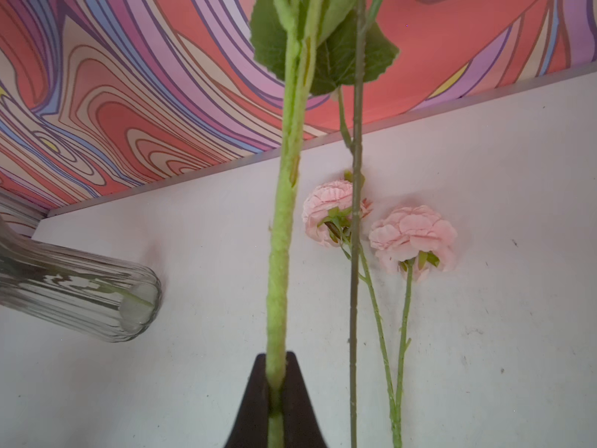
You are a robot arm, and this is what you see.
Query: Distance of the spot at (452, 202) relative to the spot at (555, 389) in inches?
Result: ~6.8 inches
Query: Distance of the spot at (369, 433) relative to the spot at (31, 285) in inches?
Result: ~13.9 inches
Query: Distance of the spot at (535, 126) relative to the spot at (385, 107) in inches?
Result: ~6.8 inches
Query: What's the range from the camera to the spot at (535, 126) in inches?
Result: ~12.5 inches
